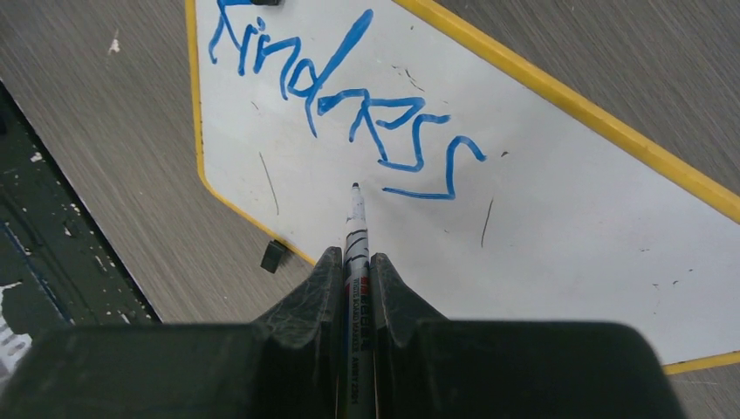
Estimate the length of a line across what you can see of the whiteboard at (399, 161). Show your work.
Physical size ≈ 29.3 cm
Edge pixels: (191, 28), (704, 356)
Size in the image = √((704 − 191)² + (356 − 28)²) = 609 px
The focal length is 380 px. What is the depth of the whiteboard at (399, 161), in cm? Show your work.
Distance from the camera = focal length × physical size ÷ size in the image = 380 × 29.3 ÷ 609 = 18.3 cm
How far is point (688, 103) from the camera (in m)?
0.31
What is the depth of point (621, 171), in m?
0.14
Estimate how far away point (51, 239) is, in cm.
32.2
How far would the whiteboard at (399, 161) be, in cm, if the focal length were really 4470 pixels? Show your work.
Distance from the camera = focal length × physical size ÷ size in the image = 4470 × 29.3 ÷ 609 = 215.1 cm
